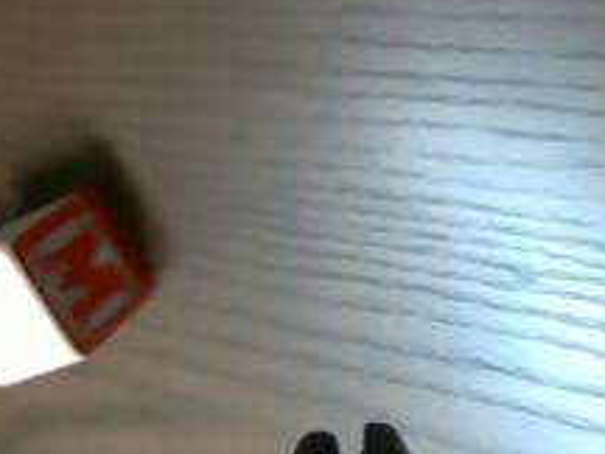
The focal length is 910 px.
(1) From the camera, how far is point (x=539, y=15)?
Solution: 15.0 cm
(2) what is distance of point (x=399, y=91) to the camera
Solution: 16.7 cm
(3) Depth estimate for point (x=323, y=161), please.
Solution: 18.1 cm
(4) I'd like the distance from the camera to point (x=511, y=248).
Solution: 17.2 cm
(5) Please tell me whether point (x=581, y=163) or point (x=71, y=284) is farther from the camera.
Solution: point (x=71, y=284)
